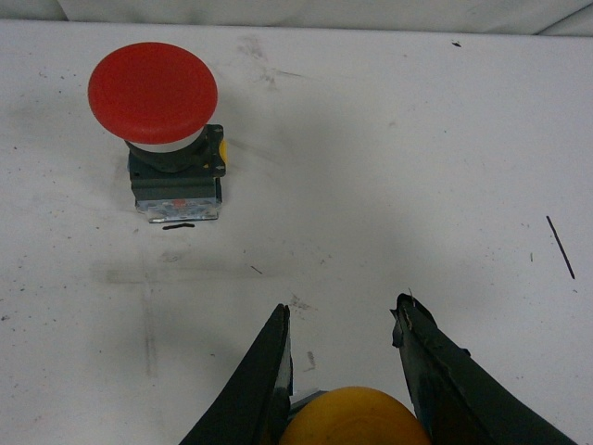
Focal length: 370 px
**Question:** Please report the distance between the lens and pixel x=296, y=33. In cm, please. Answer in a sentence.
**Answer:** The camera sees pixel x=296, y=33 at a depth of 23.3 centimeters.

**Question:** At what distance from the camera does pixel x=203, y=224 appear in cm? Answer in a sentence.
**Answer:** The camera's distance to pixel x=203, y=224 comes out to 17.7 centimeters.

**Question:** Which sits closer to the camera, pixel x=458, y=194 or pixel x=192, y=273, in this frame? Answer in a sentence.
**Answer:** Of pixel x=458, y=194 and pixel x=192, y=273, the shallower in depth is pixel x=192, y=273.

